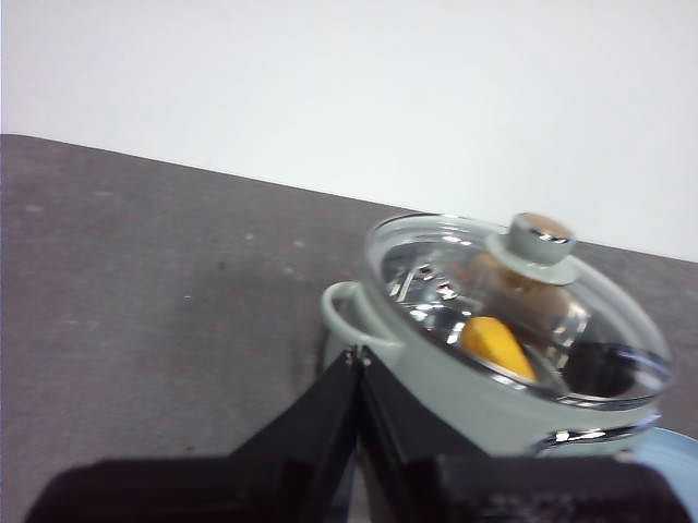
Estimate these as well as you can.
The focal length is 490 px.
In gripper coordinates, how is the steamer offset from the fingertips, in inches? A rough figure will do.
Head 2in right, 4in down and 5in forward.
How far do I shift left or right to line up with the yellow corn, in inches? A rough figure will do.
Estimate: 5in right.
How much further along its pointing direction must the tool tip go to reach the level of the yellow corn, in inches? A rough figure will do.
The yellow corn: 10in.
